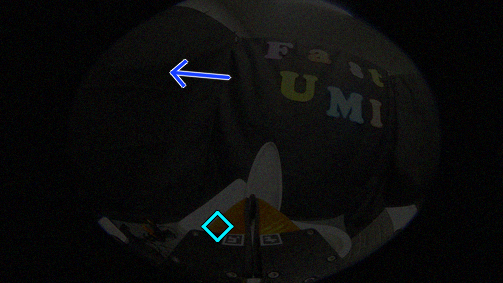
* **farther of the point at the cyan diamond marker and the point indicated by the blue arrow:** the point indicated by the blue arrow
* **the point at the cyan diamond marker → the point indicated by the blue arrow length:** 35.1 inches
